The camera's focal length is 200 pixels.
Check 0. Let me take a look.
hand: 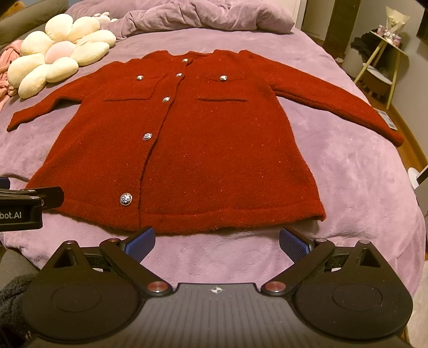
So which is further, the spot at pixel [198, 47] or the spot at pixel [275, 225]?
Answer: The spot at pixel [198, 47].
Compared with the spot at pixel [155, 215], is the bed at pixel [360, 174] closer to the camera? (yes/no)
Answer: No.
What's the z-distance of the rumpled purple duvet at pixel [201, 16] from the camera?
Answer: 29.4 inches.
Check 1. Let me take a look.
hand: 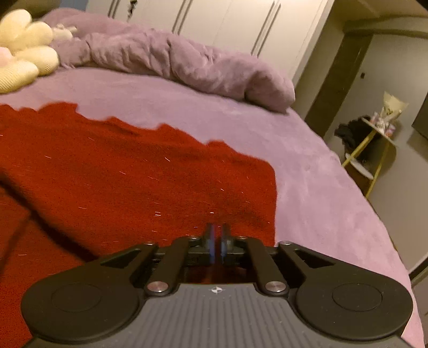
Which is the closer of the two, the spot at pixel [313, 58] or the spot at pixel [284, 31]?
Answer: The spot at pixel [284, 31].
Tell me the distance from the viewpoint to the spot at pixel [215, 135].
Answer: 14.4 inches.
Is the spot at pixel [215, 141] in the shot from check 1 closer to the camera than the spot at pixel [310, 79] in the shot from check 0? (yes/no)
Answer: Yes.
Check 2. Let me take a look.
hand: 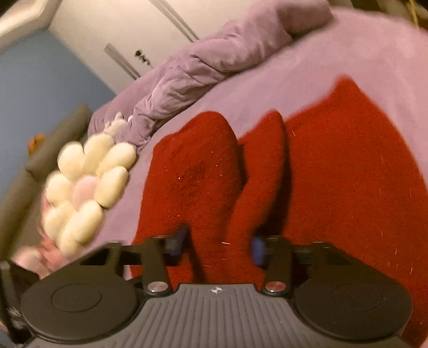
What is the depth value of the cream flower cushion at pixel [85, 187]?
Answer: 26.7 inches.
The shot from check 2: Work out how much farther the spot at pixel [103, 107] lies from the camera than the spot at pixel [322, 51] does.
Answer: 33.5 inches.
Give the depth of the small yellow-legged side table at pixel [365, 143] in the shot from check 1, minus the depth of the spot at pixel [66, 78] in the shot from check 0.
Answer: 34.9 inches.
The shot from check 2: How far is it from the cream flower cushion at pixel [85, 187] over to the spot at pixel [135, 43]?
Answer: 69.7 inches.
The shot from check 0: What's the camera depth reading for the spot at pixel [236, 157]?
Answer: 11.2 inches.
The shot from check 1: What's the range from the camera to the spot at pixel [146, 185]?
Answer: 6.7 inches.
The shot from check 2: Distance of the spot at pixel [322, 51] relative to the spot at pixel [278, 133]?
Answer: 14.6 inches.
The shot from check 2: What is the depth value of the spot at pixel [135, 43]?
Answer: 63.1 inches.
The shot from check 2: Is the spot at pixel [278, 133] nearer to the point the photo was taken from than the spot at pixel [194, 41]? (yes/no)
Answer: Yes.
